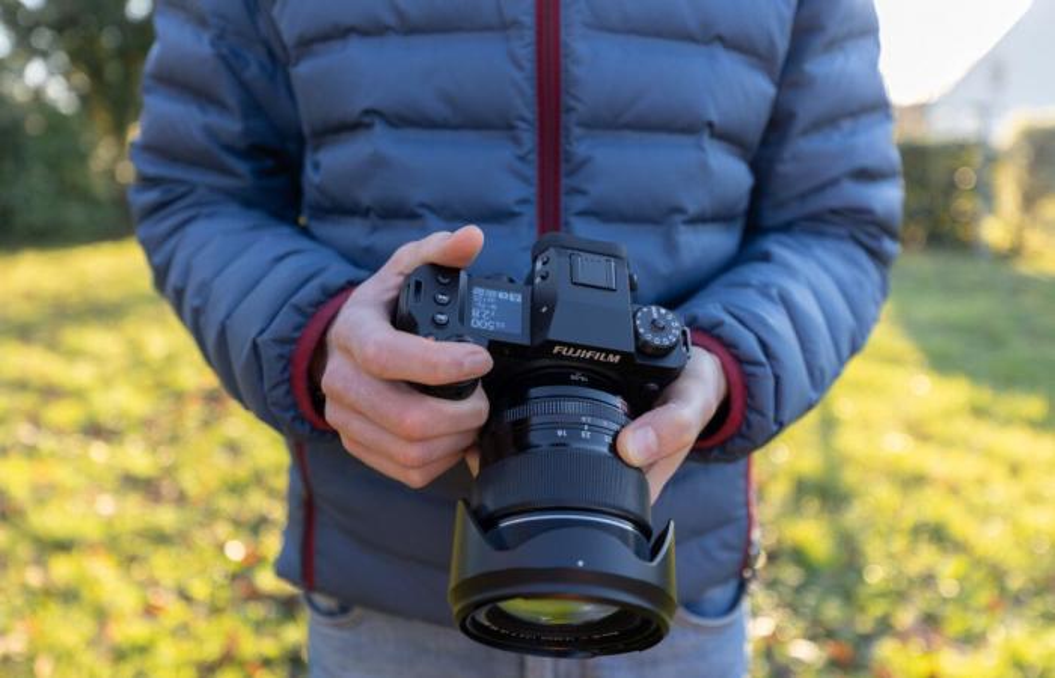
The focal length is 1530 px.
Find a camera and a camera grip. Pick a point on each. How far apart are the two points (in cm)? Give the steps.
Camera: at (556, 451), depth ≈ 67.9 cm
Camera grip: at (434, 318), depth ≈ 68.3 cm
Offset across the image ≈ 8.0 cm
Depth offset = 68.3 − 67.9 = 0.4 cm
Distance = √(offset across the image² + depth offset²) = √(8.0² + 0.4²) = 8.0 cm
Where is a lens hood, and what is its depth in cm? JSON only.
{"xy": [559, 579], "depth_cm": 63.5}
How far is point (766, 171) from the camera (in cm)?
88.1
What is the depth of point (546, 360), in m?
0.705
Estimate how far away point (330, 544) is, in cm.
84.6
